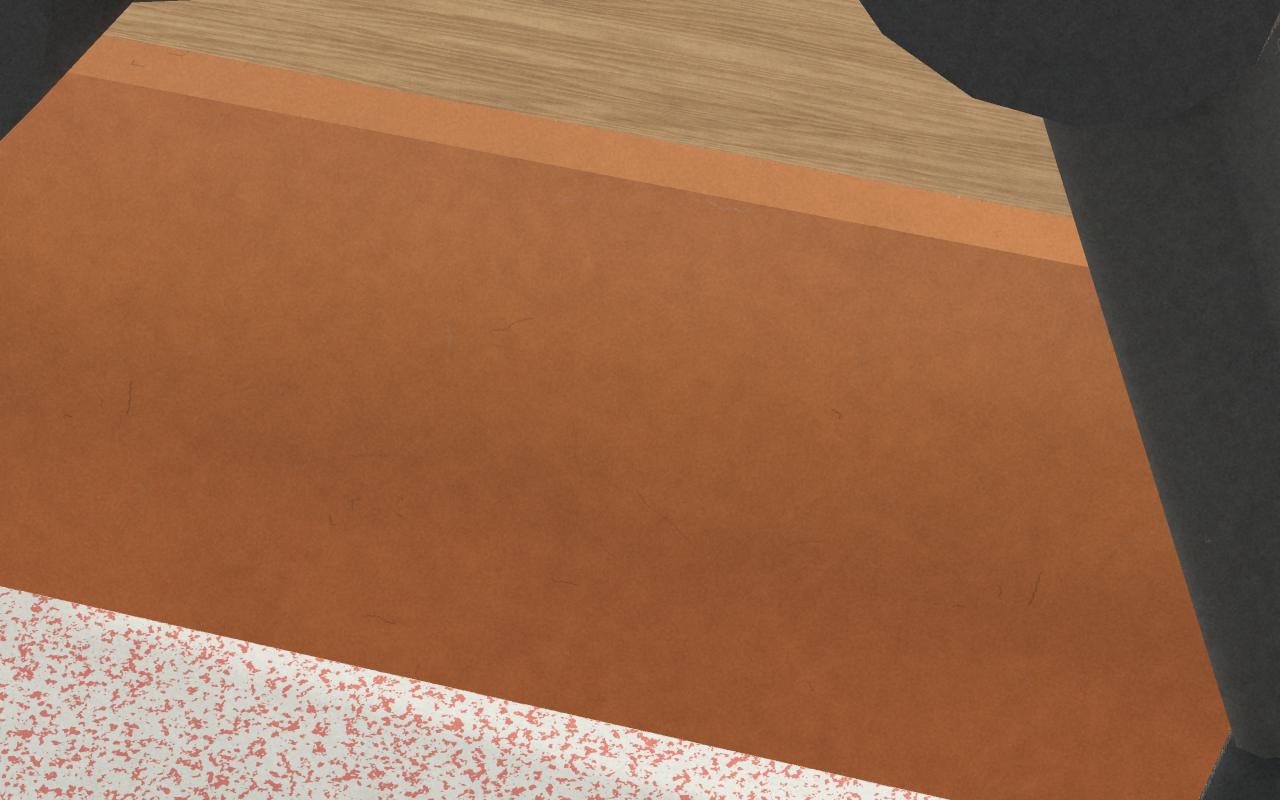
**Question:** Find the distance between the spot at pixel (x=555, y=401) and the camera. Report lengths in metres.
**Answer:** 1.14m

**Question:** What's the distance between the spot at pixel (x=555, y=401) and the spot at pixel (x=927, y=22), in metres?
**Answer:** 0.42m

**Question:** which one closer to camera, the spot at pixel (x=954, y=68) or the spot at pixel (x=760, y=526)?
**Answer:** the spot at pixel (x=954, y=68)

